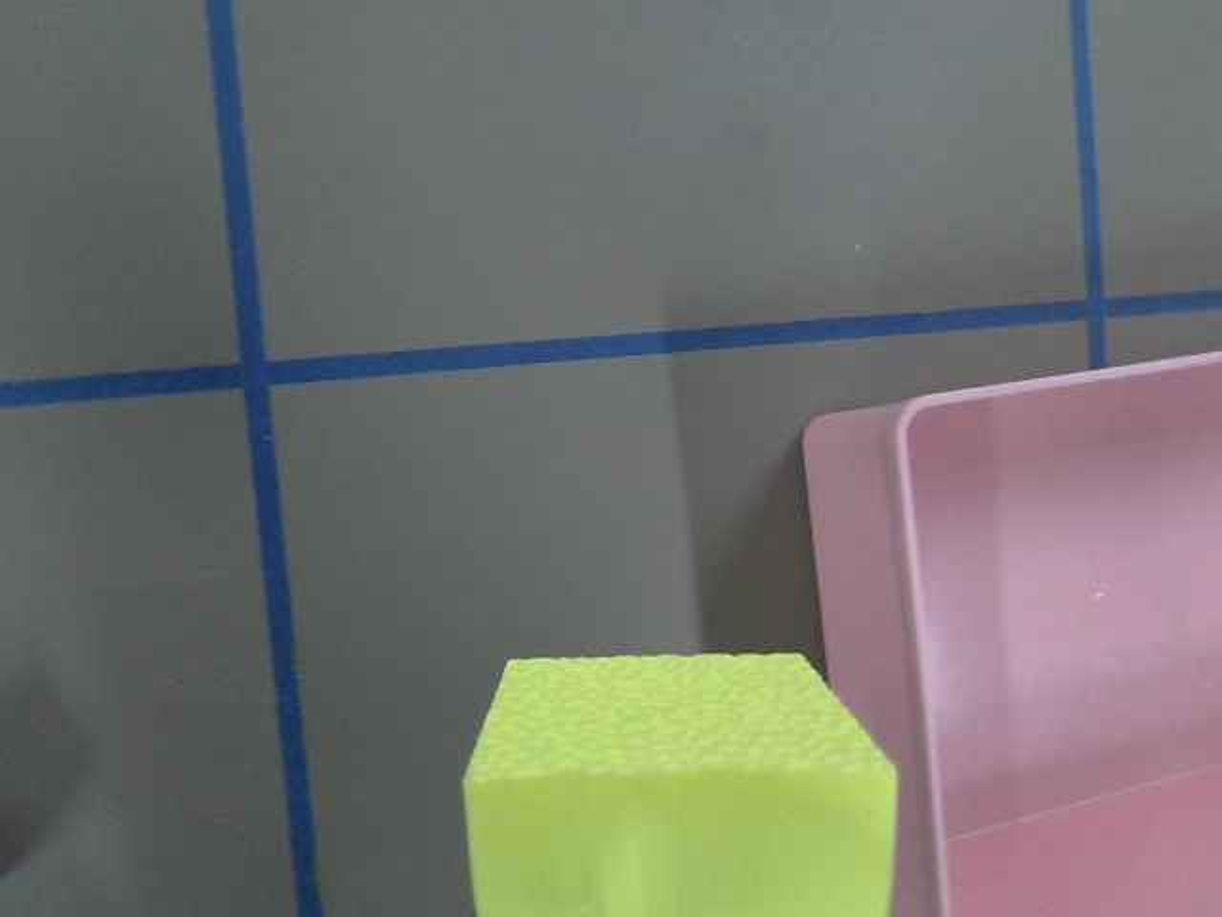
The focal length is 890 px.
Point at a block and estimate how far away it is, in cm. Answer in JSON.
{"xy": [638, 784], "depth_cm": 9.5}
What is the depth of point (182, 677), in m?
0.37
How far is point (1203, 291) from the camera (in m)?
0.46
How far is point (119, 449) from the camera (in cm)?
35.6
